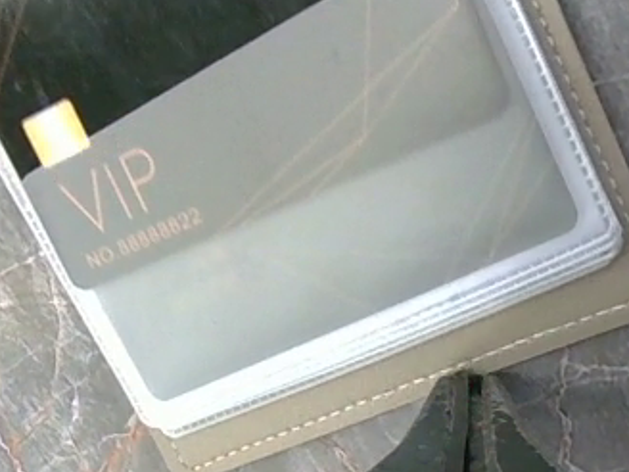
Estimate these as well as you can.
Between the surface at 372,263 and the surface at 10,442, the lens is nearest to the surface at 372,263.
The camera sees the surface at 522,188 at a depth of thirteen centimetres.
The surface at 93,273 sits sixteen centimetres from the camera.
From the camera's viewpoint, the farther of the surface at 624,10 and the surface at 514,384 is the surface at 514,384.
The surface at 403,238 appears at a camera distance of fourteen centimetres.
